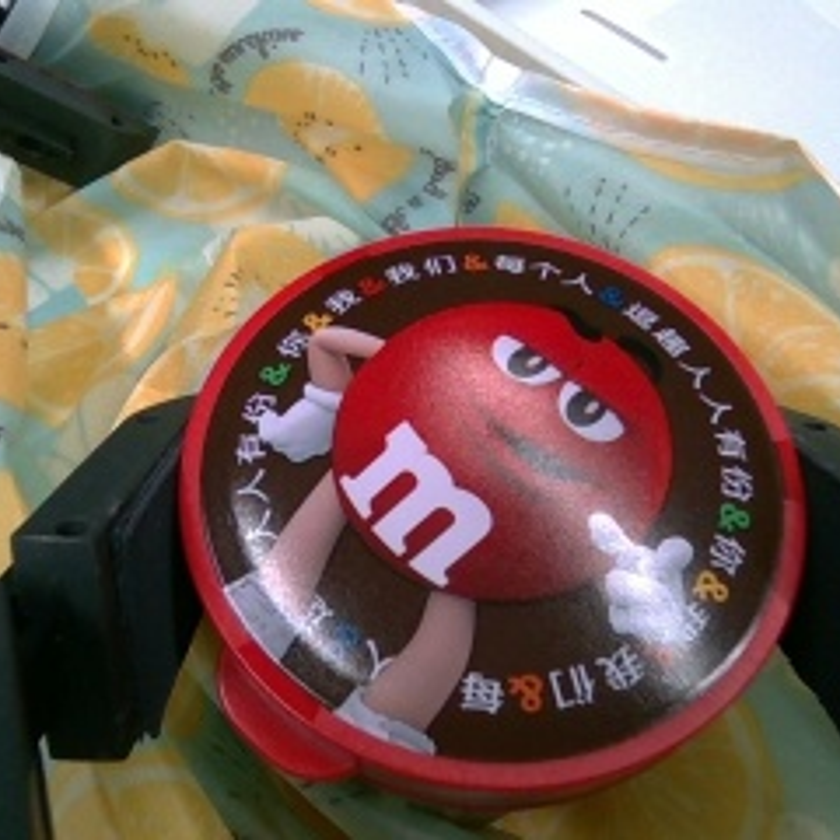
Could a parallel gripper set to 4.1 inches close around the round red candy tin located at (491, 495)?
yes
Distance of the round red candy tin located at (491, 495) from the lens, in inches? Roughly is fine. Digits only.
3
